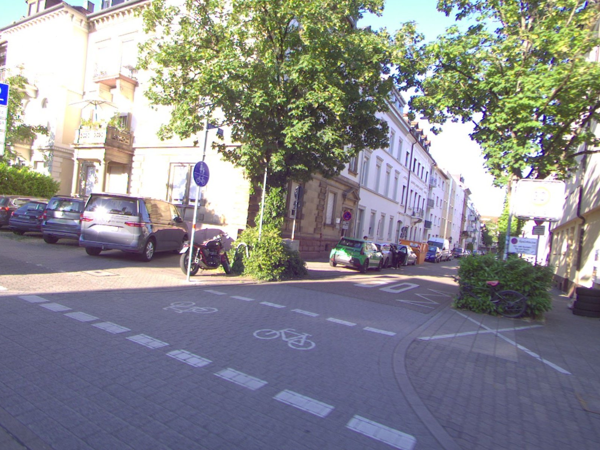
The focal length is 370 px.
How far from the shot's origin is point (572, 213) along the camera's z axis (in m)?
17.6

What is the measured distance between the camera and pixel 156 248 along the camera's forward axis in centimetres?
1135

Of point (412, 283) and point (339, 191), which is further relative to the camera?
point (339, 191)

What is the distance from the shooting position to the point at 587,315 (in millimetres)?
11058

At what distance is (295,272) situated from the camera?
40.6 feet

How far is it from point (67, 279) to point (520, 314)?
1008cm

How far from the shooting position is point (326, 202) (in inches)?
867

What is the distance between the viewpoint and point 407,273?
66.3 ft

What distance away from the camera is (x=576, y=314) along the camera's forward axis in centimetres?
1129

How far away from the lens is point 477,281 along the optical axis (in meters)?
9.62

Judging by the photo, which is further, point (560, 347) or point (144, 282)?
point (144, 282)

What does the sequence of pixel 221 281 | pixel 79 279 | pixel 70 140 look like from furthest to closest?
pixel 70 140 > pixel 221 281 > pixel 79 279

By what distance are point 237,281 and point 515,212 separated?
25.2 feet

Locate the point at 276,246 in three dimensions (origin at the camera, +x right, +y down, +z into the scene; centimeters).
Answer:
(-71, 62, 1124)

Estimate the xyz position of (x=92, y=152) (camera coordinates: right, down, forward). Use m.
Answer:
(-11.68, -3.91, 20.31)

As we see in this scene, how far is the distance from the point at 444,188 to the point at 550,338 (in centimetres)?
5608

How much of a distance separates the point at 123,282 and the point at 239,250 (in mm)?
4404

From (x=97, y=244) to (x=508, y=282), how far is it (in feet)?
35.3

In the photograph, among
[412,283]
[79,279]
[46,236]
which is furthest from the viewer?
[412,283]

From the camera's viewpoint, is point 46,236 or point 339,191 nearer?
point 46,236

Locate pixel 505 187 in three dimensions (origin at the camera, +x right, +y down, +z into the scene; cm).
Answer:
(601, -106, 1121)

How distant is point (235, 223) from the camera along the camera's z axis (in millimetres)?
15359

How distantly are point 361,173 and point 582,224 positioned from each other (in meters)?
13.0
